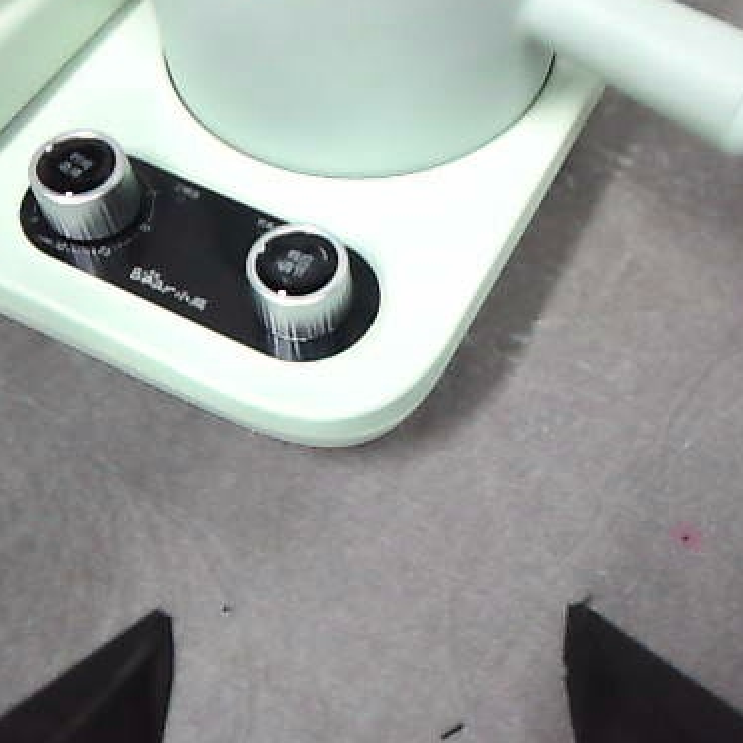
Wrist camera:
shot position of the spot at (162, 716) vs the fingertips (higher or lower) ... lower
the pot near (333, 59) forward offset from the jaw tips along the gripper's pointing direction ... 198mm
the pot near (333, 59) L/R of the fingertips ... left
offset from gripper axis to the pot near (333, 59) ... left 10mm and up 75mm
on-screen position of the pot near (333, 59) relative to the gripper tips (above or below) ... above
